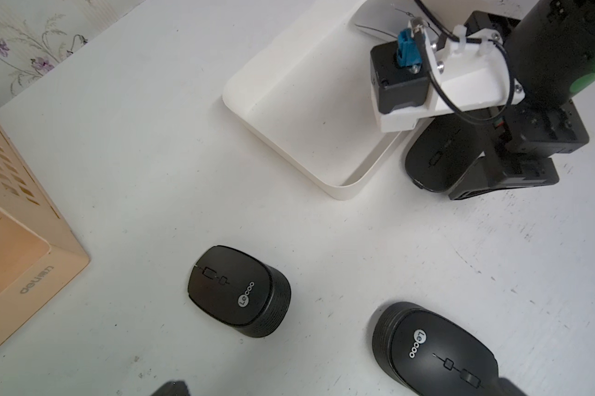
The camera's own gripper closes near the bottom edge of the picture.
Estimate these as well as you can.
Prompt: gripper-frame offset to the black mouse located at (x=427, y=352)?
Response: Right 2.6 in; down 4.0 in; forward 4.1 in

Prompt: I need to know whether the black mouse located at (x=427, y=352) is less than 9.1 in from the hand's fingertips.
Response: Yes

